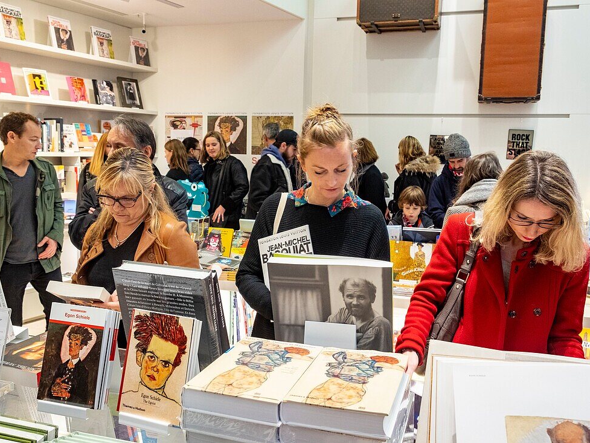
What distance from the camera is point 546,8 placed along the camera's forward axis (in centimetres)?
546

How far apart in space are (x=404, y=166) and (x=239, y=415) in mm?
4780

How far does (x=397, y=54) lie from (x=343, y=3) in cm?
90

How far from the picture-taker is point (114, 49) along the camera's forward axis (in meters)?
6.93

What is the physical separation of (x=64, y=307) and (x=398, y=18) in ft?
17.4

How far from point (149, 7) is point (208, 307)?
18.7ft

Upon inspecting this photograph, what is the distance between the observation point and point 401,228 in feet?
9.75

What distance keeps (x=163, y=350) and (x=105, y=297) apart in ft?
1.11

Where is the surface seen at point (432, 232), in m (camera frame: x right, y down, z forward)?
(0.77, 0.06, 2.98)

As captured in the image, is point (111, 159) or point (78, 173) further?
point (78, 173)

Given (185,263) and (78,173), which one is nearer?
(185,263)

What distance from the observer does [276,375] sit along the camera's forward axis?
100cm

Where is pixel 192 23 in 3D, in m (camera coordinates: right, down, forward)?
(-1.32, -2.54, 6.81)

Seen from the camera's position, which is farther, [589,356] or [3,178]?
[3,178]

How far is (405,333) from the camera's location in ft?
4.83

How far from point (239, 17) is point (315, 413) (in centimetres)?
617

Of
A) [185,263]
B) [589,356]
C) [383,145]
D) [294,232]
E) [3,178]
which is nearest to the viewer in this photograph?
[294,232]

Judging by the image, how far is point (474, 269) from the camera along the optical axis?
165 cm

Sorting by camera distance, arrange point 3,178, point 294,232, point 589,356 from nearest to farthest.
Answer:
point 294,232 → point 589,356 → point 3,178

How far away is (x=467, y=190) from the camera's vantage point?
129 inches

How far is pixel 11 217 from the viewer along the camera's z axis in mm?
3595

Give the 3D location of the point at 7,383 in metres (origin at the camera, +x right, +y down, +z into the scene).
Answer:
(-0.70, 0.39, 1.28)

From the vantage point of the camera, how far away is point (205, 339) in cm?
118
